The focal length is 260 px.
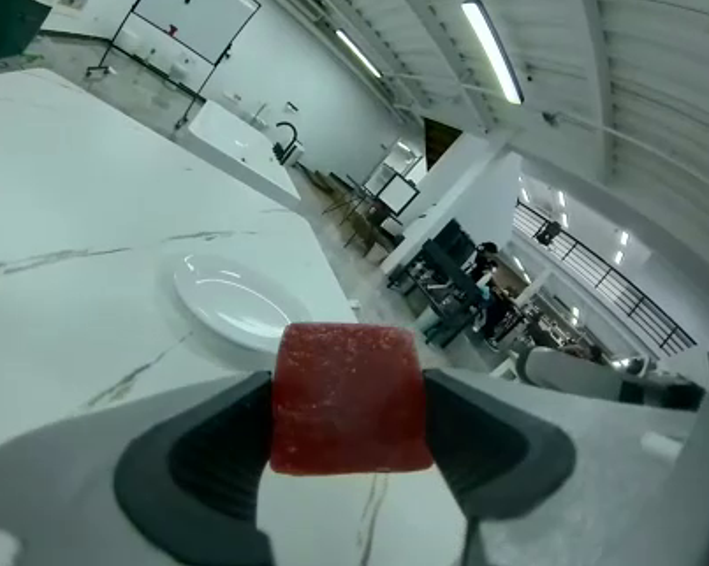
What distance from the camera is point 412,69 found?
368.2 cm

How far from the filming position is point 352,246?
13.211ft

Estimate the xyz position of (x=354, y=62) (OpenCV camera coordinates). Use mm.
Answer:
(35, -4054, 3867)

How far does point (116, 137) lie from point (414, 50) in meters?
4.52

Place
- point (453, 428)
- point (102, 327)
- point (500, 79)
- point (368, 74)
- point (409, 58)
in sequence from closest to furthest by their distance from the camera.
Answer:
point (453, 428)
point (102, 327)
point (500, 79)
point (409, 58)
point (368, 74)

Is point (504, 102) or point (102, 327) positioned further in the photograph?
point (504, 102)

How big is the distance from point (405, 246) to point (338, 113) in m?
3.10

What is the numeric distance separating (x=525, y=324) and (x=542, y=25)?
4.37 meters

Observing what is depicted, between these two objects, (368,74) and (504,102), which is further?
(368,74)

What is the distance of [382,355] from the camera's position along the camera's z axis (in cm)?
11.0

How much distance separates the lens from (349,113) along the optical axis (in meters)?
4.65

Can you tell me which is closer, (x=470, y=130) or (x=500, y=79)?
(x=500, y=79)

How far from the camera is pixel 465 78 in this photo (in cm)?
272.0

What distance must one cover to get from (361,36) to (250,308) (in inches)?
197.90

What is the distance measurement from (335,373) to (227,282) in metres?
0.23

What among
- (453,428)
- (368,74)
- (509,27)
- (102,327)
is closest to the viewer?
(453,428)

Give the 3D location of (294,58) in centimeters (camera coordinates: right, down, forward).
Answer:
(-107.3, -402.9, 368.0)

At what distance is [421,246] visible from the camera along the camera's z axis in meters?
3.88

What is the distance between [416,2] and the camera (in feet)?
6.38

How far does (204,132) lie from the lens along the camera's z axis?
4.024 ft

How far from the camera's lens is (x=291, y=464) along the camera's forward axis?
9.9cm

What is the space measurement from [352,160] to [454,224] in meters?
2.64

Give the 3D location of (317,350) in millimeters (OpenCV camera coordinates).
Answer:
(-15, 28, 109)
